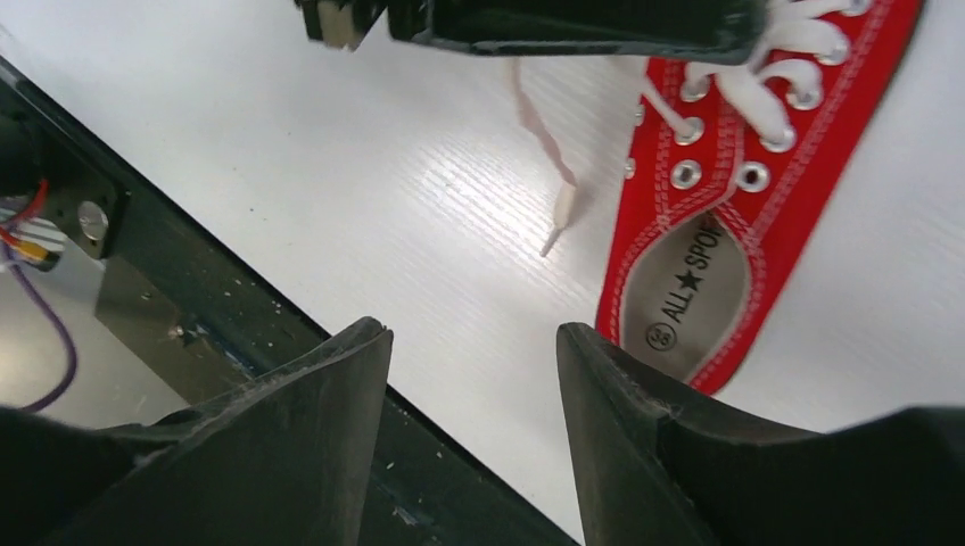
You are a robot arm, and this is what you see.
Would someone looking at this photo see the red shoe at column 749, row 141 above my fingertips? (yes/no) Yes.
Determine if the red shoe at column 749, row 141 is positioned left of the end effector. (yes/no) No.
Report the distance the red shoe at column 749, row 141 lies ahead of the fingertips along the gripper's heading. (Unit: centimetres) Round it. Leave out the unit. 6
